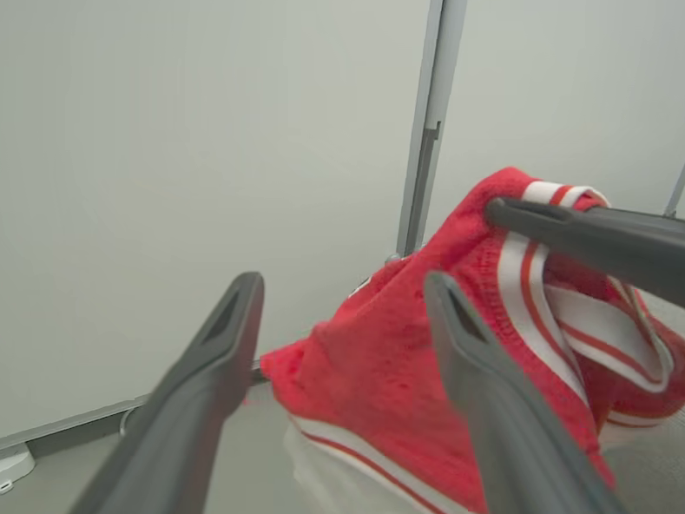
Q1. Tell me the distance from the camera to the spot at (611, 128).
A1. about 107.0 centimetres

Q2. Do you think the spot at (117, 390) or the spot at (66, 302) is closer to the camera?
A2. the spot at (66, 302)

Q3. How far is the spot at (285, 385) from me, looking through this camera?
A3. about 22.6 centimetres

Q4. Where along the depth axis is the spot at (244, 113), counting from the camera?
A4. about 60.0 centimetres

